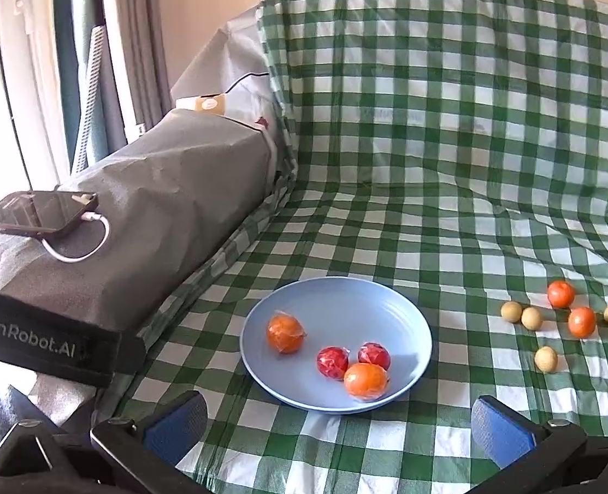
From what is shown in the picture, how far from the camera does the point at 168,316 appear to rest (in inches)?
17.94

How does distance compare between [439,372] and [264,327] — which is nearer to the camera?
[439,372]

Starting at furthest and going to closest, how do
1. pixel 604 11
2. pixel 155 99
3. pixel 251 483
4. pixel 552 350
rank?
pixel 155 99 → pixel 604 11 → pixel 552 350 → pixel 251 483

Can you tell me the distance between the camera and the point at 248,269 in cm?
56.4

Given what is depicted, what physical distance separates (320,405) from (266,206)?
1.274 feet

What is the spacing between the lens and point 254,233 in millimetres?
619

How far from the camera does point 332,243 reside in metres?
0.606

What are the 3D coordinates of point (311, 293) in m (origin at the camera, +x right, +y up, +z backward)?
(0.009, -0.055, -0.485)

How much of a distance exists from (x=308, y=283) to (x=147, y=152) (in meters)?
0.295

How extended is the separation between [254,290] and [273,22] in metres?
0.543

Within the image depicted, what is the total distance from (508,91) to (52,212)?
708 mm

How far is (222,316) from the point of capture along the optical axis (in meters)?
0.479

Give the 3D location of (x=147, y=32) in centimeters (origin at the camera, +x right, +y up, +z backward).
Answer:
(-44.2, 60.8, -97.3)

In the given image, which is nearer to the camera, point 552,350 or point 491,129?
point 552,350

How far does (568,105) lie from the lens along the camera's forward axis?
1.931ft

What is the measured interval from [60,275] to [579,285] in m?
0.628

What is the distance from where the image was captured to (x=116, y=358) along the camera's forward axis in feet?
0.462

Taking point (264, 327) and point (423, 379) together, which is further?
point (264, 327)

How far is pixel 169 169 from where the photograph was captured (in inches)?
20.11

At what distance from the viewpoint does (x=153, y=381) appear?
388 millimetres

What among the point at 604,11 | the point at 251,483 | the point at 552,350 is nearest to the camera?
the point at 251,483

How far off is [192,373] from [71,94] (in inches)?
33.40

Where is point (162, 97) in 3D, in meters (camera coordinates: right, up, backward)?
(-0.418, 0.445, -1.102)
